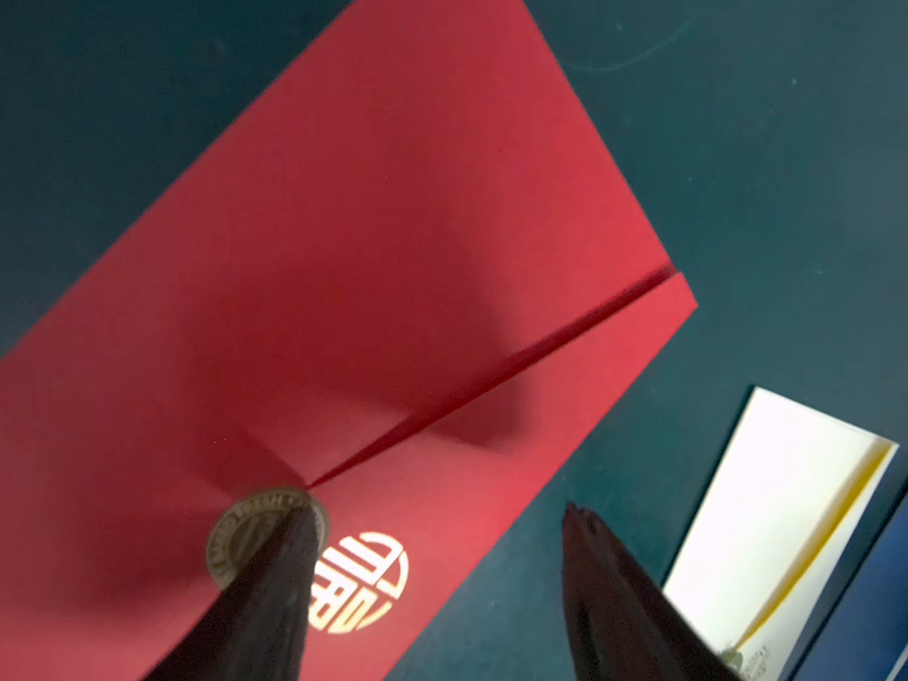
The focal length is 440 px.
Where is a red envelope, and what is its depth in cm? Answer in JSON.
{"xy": [365, 213], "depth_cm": 8.6}
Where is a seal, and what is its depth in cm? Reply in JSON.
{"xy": [246, 531], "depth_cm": 9.2}
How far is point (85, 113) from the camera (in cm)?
6.8
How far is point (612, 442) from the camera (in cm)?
12.7
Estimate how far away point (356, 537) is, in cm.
10.2
